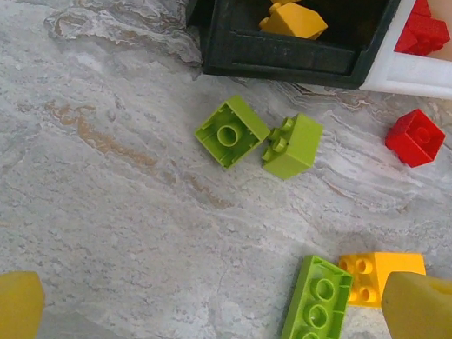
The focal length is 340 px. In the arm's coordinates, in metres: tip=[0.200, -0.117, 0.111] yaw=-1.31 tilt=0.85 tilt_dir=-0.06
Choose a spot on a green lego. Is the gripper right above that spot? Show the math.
Green lego: at (310, 334)
Spot straight below the gripper: (149, 289)
Offset right in the image ≈ 0.092 m
Offset up in the image ≈ -0.024 m
Image right, in the arm's axes = (cos(yaw), sin(yaw)) = (cos(-1.31), sin(-1.31)) = (0.258, -0.966)
Image up, in the arm's axes = (-sin(yaw), cos(yaw)) = (0.966, 0.258)
Move = offset right · image right + offset up · image up = 0.092 · (0.258, -0.966) + (-0.024) · (0.966, 0.258) = (0.001, -0.095) m
Target = tip + move = (0.200, -0.117) + (0.001, -0.095) = (0.201, -0.212) m
Distance to move = √(0.001² + (-0.095)²) = 0.095 m
Lined up (within 0.02 m)? 0.095 ≥ 0.02, so no
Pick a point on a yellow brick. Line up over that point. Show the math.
Yellow brick: at (291, 19)
Spot straight below the gripper: (149, 289)
Offset right in the image ≈ 0.081 m
Offset up in the image ≈ 0.175 m
Image right, in the arm's axes = (cos(yaw), sin(yaw)) = (cos(-1.31), sin(-1.31)) = (0.258, -0.966)
Image up, in the arm's axes = (-sin(yaw), cos(yaw)) = (0.966, 0.258)
Move = offset right · image right + offset up · image up = 0.081 · (0.258, -0.966) + 0.175 · (0.966, 0.258) = (0.190, -0.033) m
Target = tip + move = (0.200, -0.117) + (0.190, -0.033) = (0.390, -0.150) m
Distance to move = √(0.190² + (-0.033)²) = 0.193 m
Lined up already (within 0.02 m)? 0.193 ≥ 0.02, so no
